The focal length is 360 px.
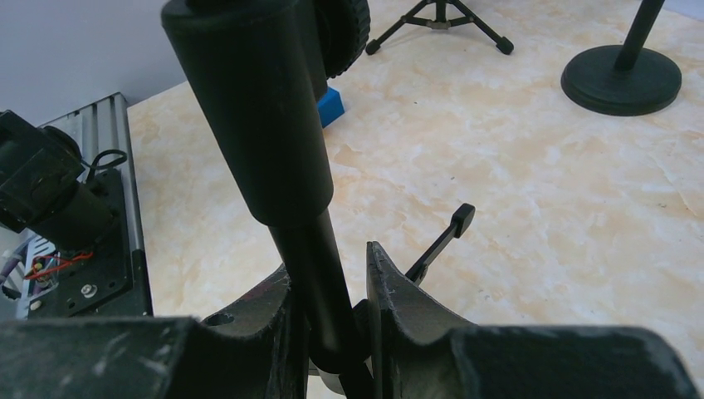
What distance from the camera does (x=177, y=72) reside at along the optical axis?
24.40 inches

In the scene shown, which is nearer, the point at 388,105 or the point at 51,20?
the point at 388,105

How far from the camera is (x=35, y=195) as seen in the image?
0.313m

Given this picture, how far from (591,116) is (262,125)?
41.9 centimetres

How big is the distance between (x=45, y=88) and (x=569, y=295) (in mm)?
744

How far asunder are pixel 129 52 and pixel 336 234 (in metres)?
0.492

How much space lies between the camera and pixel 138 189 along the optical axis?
0.448 metres

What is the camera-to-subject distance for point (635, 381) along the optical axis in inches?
1.21

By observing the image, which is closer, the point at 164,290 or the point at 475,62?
the point at 164,290

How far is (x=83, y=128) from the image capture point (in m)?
0.556

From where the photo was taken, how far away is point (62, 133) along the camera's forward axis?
1.112 feet

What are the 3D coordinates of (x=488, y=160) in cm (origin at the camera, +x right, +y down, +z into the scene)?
(14.0, -4.3, 36.9)

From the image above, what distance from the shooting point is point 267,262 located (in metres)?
0.345

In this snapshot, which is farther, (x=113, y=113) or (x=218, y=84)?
(x=113, y=113)

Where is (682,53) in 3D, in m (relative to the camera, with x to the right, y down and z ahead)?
(0.378, -0.170, 0.408)

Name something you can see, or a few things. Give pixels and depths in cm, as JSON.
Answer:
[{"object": "thin black pole", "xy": [320, 275], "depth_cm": 9.4}, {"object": "thicker sleeve", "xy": [250, 109], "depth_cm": 6.3}]

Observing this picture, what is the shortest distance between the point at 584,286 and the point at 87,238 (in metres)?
0.475

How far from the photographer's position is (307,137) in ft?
0.234
